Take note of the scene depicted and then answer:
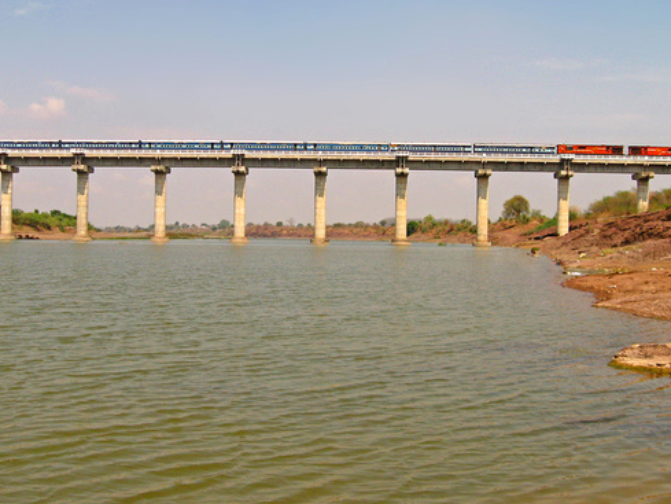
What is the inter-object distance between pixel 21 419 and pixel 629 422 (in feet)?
29.0

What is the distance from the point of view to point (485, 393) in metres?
11.1

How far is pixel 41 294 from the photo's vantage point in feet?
82.8

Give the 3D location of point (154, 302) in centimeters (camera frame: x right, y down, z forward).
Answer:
(-666, 187, 2358)

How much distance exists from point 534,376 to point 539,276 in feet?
93.9

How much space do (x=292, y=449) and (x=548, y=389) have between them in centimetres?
536

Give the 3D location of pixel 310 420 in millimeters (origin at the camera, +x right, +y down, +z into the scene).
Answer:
(-362, 2462, 9411)

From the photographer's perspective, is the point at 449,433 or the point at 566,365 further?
the point at 566,365

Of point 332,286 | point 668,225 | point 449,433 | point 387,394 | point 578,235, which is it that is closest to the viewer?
point 449,433

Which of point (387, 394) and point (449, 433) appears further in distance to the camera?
point (387, 394)

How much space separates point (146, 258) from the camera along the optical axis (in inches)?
2307

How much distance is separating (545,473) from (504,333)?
33.2ft

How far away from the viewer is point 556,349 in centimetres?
1518

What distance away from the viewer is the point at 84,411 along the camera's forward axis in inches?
382

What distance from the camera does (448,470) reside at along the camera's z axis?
25.1 ft

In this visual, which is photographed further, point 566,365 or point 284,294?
point 284,294

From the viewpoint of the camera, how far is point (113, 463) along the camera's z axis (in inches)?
305

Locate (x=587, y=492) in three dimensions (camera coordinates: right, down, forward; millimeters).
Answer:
(2746, 2613, 7078)

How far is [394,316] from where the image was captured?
68.1 ft

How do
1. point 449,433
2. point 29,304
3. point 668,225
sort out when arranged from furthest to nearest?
point 668,225, point 29,304, point 449,433

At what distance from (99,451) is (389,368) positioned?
6.33 m

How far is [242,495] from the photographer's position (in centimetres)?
690

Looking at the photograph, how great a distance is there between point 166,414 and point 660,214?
5607cm
